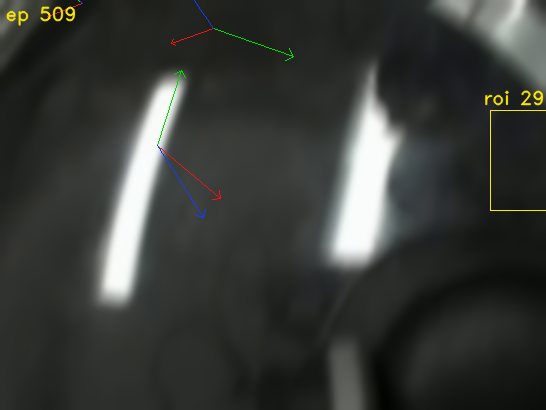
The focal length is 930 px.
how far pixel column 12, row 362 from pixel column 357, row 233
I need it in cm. approx. 8.2 centimeters
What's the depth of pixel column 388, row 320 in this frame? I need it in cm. approx. 16.5 centimeters
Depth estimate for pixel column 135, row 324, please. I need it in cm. approx. 20.7 centimeters
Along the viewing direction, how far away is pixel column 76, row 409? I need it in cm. approx. 20.6 centimeters
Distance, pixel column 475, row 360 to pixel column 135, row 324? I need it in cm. approx. 8.3 centimeters
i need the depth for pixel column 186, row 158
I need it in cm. approx. 21.0 centimeters
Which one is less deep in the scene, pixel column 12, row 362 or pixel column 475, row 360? pixel column 475, row 360
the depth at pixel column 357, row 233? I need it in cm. approx. 20.7 centimeters
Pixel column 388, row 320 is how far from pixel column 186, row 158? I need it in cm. approx. 6.7 centimeters
